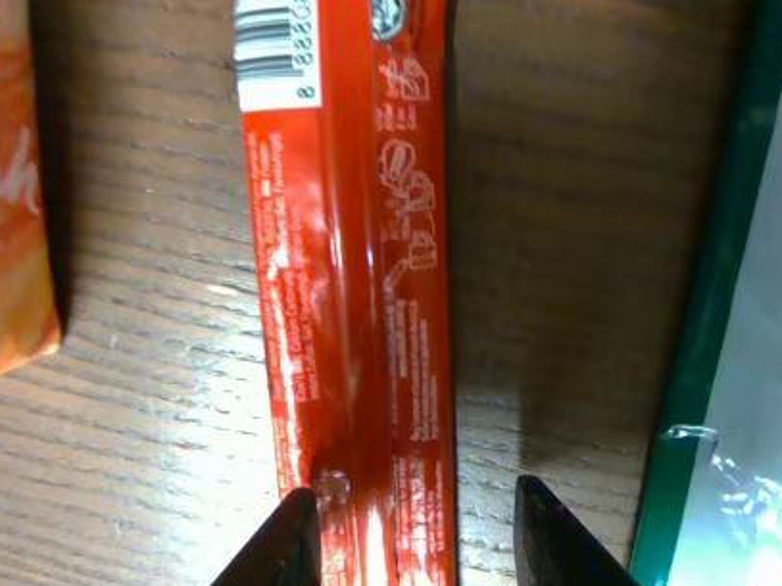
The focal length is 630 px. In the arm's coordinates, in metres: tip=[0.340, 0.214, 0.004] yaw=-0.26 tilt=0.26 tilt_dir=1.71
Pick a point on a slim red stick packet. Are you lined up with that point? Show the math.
Slim red stick packet: at (341, 24)
Spot straight below the gripper: (404, 512)
Offset right in the image: about -0.008 m
Offset up in the image: about 0.073 m
Image right, in the arm's axes = (cos(yaw), sin(yaw)) = (cos(-0.26), sin(-0.26)) = (0.966, -0.257)
Image up, in the arm's axes = (-sin(yaw), cos(yaw)) = (0.257, 0.966)
Move = offset right * image right + offset up * image up = -0.008 * (0.966, -0.257) + 0.073 * (0.257, 0.966) = (0.011, 0.073) m
Target = tip + move = (0.340, 0.214) + (0.011, 0.073) = (0.351, 0.287) m
Length of the move = sqrt(0.011^2 + 0.073^2) = 0.074 m
Lined up (within 0.02 m)? 0.074 >= 0.02, so no
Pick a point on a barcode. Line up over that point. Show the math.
Barcode: at (264, 29)
Spot straight below the gripper: (404, 512)
Offset right in the image: about -0.018 m
Offset up in the image: about 0.073 m
Image right, in the arm's axes = (cos(yaw), sin(yaw)) = (cos(-0.26), sin(-0.26)) = (0.966, -0.257)
Image up, in the arm's axes = (-sin(yaw), cos(yaw)) = (0.257, 0.966)
Move = offset right * image right + offset up * image up = -0.018 * (0.966, -0.257) + 0.073 * (0.257, 0.966) = (0.001, 0.075) m
Target = tip + move = (0.340, 0.214) + (0.001, 0.075) = (0.341, 0.289) m
Length of the move = sqrt(0.001^2 + 0.075^2) = 0.075 m
Lined up before moving (within 0.02 m)? 0.075 >= 0.02, so no
